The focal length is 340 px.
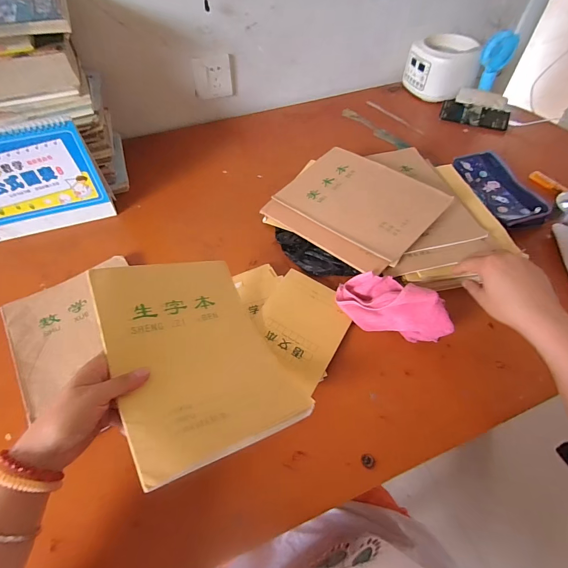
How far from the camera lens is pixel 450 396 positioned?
452mm

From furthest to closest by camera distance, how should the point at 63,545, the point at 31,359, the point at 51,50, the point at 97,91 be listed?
the point at 97,91 → the point at 51,50 → the point at 31,359 → the point at 63,545

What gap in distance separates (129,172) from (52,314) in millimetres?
342

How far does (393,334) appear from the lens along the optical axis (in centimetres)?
48.5

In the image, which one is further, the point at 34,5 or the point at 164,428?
the point at 34,5

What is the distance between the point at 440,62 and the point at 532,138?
27.3 cm

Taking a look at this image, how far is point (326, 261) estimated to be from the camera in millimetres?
546

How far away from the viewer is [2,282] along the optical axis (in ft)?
1.75

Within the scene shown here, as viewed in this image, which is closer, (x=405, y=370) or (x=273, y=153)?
(x=405, y=370)

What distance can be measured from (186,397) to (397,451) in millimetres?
262

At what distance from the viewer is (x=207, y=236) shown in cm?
60.7

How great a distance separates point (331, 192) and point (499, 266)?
0.31 meters

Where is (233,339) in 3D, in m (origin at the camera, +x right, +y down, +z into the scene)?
(-0.067, 0.073, 0.442)

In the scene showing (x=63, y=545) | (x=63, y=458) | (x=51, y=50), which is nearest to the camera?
(x=63, y=458)

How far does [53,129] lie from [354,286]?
522 millimetres

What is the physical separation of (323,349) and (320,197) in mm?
279

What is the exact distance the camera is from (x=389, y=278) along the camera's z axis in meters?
0.49

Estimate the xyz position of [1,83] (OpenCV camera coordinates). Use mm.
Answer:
(-444, -316, 530)

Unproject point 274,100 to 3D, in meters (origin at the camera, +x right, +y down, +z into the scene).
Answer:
(-0.024, -0.459, 0.837)

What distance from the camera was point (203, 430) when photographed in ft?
1.09

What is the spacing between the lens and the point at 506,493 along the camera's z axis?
888 mm

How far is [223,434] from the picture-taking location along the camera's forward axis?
0.33 meters
